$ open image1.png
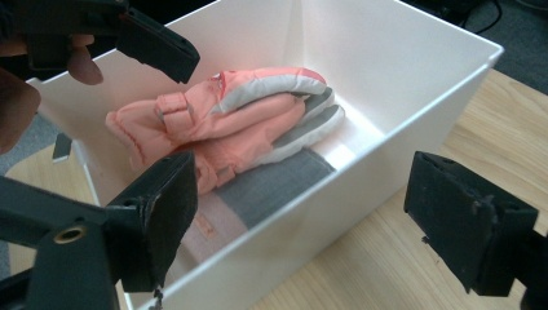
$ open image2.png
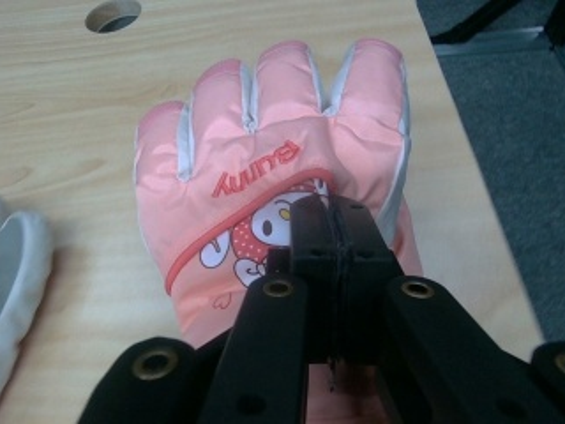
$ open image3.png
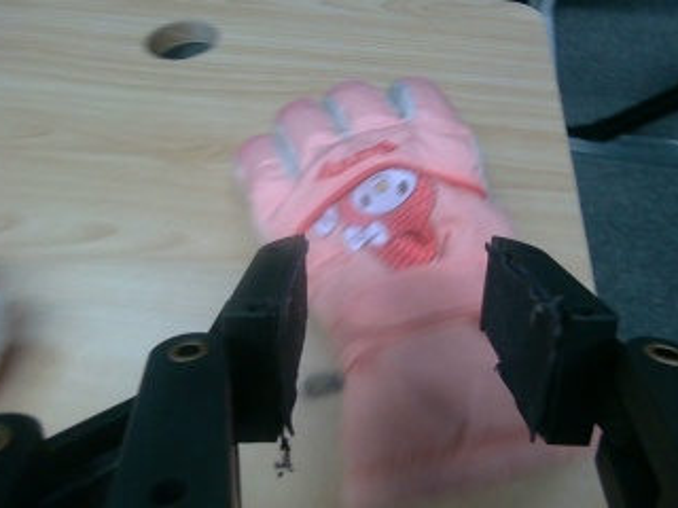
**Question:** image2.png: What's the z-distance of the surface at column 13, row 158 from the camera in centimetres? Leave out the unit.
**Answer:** 25.9

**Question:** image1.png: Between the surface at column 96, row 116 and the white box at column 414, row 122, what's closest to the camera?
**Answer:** white box at column 414, row 122

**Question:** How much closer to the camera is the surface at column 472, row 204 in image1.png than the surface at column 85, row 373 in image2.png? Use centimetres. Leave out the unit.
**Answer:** 11.2

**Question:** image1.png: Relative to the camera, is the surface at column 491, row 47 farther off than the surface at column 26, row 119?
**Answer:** yes

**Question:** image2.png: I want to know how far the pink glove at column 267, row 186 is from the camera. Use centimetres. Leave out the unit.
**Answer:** 12.9

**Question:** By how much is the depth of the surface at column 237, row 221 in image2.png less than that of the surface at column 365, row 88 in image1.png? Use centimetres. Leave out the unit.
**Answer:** 18.0

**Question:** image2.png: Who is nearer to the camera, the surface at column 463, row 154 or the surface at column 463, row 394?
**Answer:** surface at column 463, row 394

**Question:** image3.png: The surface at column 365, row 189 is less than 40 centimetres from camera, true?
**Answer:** yes

